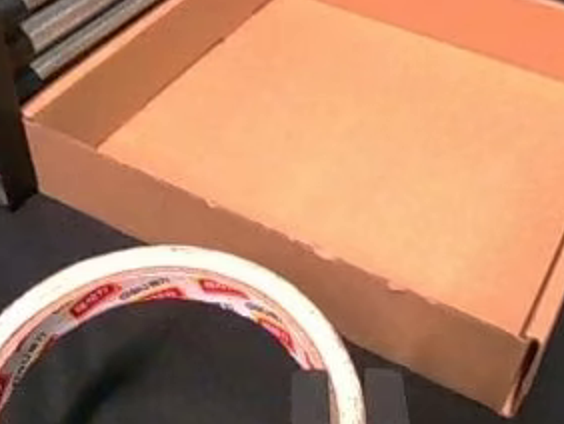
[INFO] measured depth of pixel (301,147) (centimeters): 33.9
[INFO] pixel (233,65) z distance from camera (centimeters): 38.3
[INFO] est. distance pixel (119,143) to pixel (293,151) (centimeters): 7.4
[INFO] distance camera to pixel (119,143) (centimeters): 33.8
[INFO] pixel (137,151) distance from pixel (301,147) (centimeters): 7.0
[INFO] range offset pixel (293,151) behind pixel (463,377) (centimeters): 9.0
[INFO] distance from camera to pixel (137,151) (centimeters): 33.6
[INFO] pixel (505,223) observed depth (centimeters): 31.0
